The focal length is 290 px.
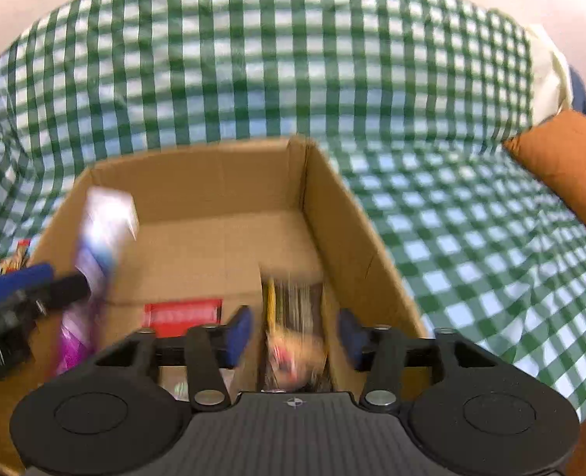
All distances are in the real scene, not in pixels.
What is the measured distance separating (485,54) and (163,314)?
88.5 cm

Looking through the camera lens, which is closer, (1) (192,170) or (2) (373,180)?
(1) (192,170)

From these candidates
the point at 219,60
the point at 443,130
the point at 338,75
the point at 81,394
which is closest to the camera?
the point at 81,394

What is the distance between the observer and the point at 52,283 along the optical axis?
0.161 metres

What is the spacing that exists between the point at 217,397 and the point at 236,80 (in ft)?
1.821

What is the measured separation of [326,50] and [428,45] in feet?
0.816

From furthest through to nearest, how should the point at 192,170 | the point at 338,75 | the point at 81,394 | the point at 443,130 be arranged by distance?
the point at 443,130 > the point at 338,75 > the point at 192,170 > the point at 81,394

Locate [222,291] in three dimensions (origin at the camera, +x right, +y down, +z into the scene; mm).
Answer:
(-72, 55, 290)

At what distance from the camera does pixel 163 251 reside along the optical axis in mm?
328

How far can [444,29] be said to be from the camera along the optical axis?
1.600 ft

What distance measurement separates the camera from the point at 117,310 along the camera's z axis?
260 millimetres

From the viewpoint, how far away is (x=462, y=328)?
0.283 m

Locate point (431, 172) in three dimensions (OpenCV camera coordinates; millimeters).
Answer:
(281, -135, 534)

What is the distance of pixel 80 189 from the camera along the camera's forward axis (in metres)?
0.265

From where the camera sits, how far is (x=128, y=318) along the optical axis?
25.5 centimetres

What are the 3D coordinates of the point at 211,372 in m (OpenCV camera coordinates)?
(-0.021, 0.034, 0.066)

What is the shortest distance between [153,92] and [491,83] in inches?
31.91

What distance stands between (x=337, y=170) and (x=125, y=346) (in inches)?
19.40

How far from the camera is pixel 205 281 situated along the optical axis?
0.979 feet

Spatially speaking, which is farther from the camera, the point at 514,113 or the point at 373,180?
the point at 514,113

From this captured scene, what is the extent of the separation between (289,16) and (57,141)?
54.7cm

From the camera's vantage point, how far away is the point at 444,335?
0.081 meters

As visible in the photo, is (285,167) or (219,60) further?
(219,60)
